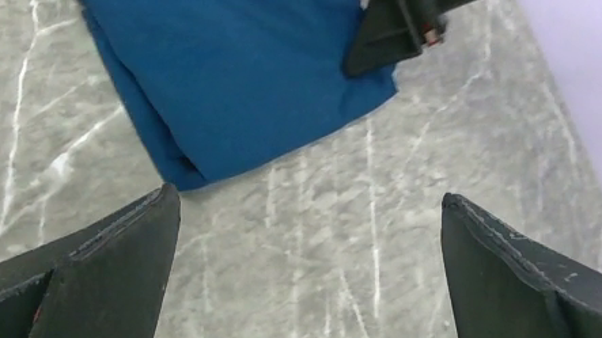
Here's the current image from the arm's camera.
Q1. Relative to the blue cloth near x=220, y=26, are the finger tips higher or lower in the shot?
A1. In the shot, the finger tips appear lower than the blue cloth near x=220, y=26.

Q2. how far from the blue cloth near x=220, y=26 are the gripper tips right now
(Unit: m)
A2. It's 0.319 m.

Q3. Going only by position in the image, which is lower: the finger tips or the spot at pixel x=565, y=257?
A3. The spot at pixel x=565, y=257 is lower in the image.

